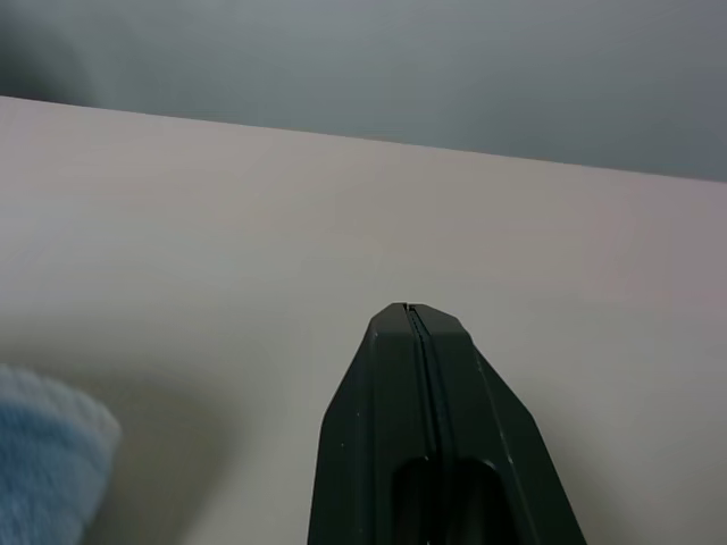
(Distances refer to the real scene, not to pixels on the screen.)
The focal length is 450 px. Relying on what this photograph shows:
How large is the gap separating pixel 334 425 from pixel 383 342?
0.015 meters

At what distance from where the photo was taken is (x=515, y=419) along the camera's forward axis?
6.3 cm

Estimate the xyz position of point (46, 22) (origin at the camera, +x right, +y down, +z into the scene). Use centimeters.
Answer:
(-59.2, -47.7, 84.1)

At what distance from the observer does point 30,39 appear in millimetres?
868

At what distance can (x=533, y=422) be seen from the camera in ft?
0.209

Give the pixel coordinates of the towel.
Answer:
(44, 464)

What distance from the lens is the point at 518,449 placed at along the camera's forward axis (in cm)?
5.9

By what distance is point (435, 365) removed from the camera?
0.069 metres

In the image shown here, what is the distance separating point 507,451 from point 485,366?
0.049 ft

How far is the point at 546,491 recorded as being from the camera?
56 mm

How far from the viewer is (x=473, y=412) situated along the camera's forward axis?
63 mm

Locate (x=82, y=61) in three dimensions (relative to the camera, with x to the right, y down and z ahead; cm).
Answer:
(-54.2, -41.6, 87.1)

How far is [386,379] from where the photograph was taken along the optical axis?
0.065m
